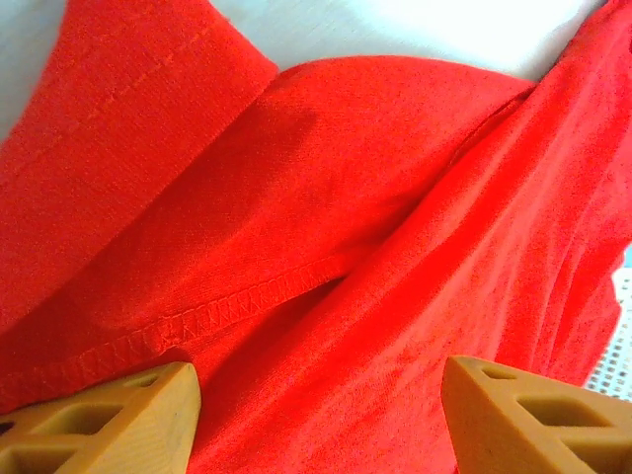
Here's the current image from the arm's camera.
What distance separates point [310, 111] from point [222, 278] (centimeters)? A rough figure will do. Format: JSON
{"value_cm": 5}
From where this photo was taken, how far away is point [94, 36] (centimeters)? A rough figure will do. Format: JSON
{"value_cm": 7}
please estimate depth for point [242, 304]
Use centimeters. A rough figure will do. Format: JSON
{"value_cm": 9}
